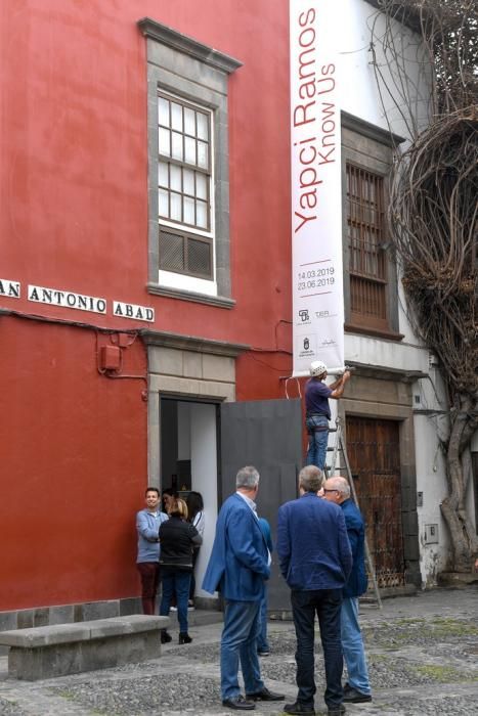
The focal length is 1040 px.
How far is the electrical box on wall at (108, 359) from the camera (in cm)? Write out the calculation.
Opposite edges: (109, 344), (109, 371)
Real span ≈ 30.4 cm
Span in the image = 371 - 344 = 27 px
Depth = focal length · real span / span in the image = 1040 · 30.4 / 27 = 1171.0 cm
